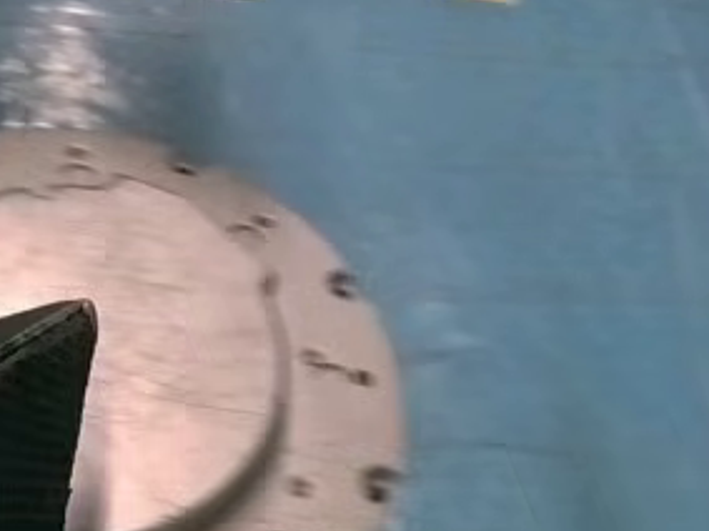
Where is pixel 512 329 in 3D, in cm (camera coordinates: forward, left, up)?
(21.6, -3.4, -1.4)

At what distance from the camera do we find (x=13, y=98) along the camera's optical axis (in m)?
0.228

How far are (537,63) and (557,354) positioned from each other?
0.315 feet

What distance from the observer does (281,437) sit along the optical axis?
0.140m

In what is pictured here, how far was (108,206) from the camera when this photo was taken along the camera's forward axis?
150 millimetres

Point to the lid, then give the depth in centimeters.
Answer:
[184,419], 13.2 centimeters

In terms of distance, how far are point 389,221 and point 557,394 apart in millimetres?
54

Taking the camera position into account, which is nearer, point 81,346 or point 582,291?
point 81,346

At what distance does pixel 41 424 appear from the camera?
87 mm

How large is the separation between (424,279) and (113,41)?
10.1 centimetres

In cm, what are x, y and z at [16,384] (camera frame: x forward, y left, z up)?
(8.1, 2.8, -1.0)

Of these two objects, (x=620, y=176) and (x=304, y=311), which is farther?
(x=620, y=176)

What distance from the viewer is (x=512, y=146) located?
0.250 m

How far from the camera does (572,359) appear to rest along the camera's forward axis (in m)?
0.214

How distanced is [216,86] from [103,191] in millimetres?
95

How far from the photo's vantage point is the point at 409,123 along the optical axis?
0.246m

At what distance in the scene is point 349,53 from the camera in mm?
257

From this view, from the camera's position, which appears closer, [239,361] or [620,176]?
[239,361]
